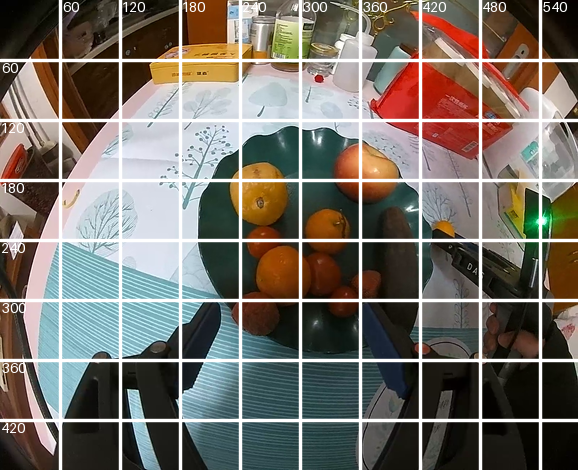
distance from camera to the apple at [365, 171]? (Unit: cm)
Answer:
19.3 cm
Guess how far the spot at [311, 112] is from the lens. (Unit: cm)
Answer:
29.8 cm
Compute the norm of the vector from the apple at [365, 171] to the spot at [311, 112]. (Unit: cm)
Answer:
17.4 cm
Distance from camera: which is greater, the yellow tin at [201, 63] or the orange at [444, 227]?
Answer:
the yellow tin
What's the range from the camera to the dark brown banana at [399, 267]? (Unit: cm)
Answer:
16.4 cm
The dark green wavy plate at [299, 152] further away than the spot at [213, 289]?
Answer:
yes
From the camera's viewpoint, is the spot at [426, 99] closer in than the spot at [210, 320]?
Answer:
no
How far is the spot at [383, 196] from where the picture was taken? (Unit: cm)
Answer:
21.0 cm
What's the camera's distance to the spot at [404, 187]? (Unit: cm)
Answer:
24.0 cm
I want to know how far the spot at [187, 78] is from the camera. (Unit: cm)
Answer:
29.1 cm
